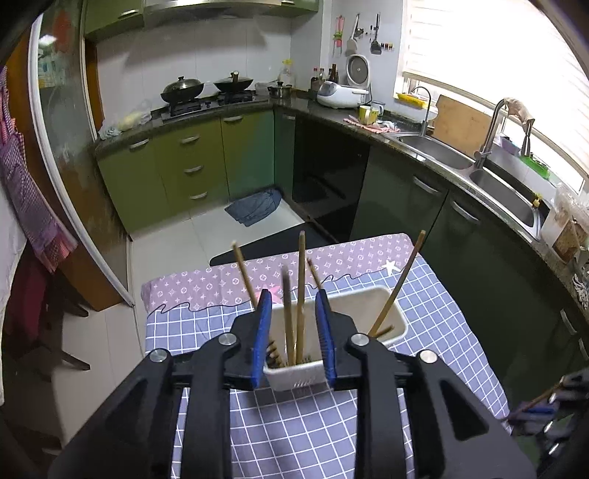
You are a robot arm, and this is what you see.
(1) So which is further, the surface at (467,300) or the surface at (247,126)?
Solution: the surface at (247,126)
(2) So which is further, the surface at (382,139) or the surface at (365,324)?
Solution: the surface at (382,139)
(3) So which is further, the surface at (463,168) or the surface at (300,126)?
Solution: the surface at (300,126)
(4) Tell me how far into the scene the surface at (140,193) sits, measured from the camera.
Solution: 1.291 m
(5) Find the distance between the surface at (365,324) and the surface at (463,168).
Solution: 0.917 m
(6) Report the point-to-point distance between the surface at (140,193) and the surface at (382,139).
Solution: 1.510 m
